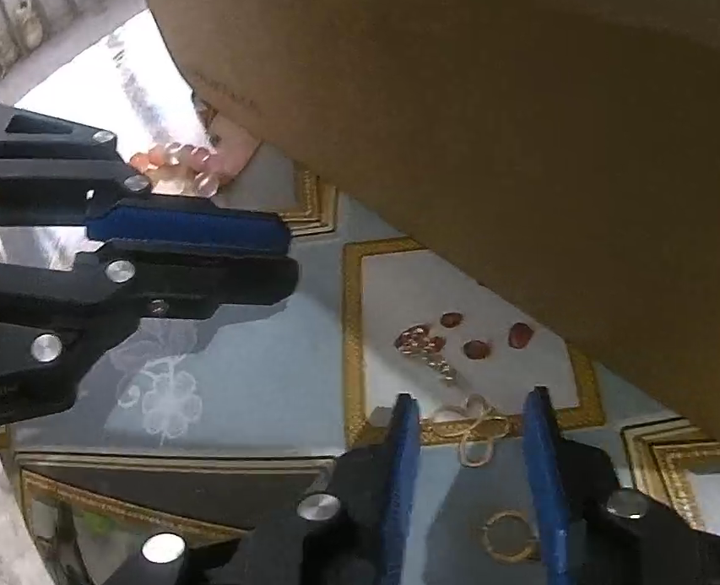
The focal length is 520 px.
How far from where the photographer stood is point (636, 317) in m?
0.099

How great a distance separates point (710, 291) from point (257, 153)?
178 millimetres

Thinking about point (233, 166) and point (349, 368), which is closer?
point (349, 368)

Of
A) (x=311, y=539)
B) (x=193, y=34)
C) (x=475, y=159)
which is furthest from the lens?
(x=193, y=34)

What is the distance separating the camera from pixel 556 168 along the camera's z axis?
0.086 metres

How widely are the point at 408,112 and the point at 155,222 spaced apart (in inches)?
3.00

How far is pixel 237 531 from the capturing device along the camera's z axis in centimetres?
12.6

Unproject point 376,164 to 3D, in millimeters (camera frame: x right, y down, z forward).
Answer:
(4, -36, 142)

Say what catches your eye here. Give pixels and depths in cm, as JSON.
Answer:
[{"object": "open box", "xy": [643, 131], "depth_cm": 6.5}, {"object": "small silver-and-gold trinket", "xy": [434, 354], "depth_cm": 14.1}]

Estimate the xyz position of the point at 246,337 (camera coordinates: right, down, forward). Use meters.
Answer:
(-0.036, 0.014, 0.159)

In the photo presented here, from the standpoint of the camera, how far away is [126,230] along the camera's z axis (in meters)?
0.136

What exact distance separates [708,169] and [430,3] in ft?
0.176

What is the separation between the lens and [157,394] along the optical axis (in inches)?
6.11

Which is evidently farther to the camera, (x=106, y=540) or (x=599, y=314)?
(x=106, y=540)

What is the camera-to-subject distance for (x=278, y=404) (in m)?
0.144

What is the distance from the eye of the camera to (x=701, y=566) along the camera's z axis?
5.5cm

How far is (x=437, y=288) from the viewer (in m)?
0.153
